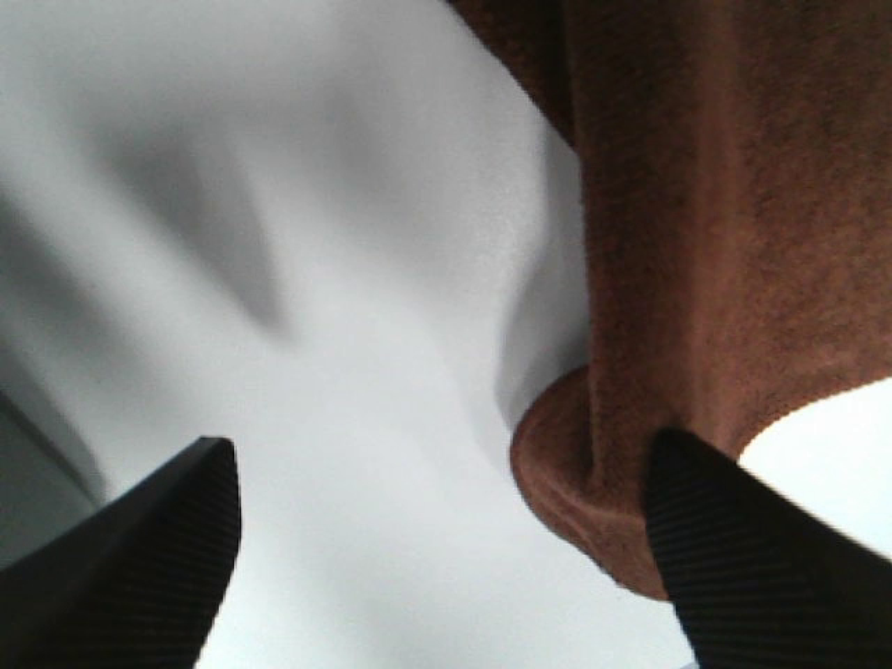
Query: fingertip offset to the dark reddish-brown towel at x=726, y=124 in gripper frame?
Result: Right: 5.1 cm, up: 5.8 cm and forward: 2.5 cm
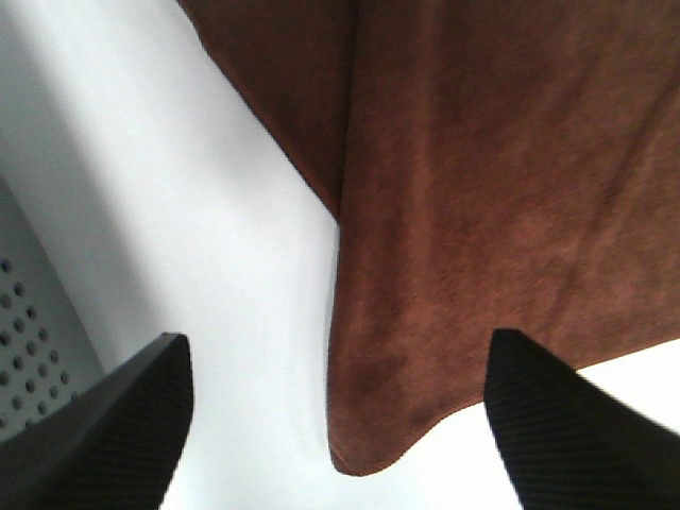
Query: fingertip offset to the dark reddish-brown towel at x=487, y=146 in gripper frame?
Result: Right: 6.5 cm, up: 2.7 cm and forward: 11.9 cm
